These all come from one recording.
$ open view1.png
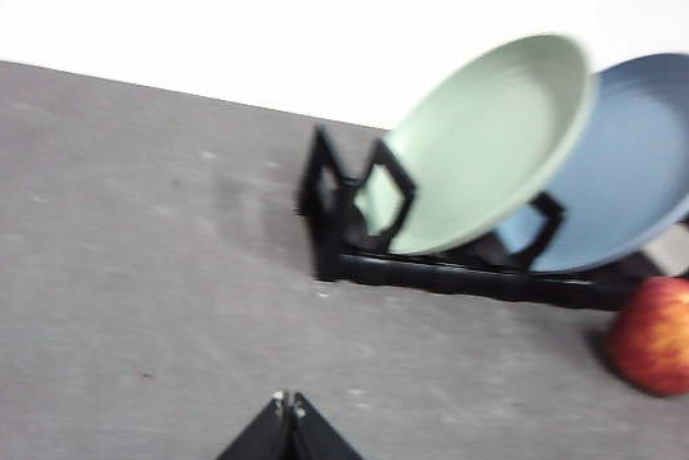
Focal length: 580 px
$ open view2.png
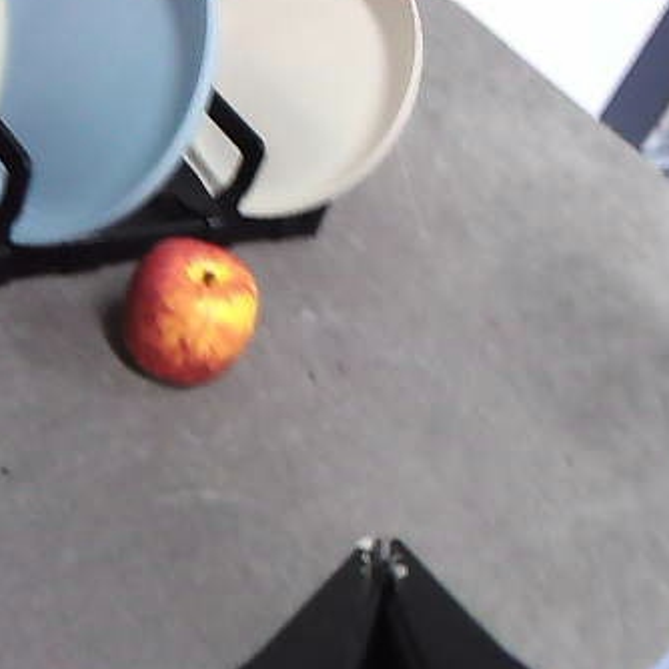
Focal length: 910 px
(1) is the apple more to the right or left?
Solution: left
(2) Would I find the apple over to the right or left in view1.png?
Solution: right
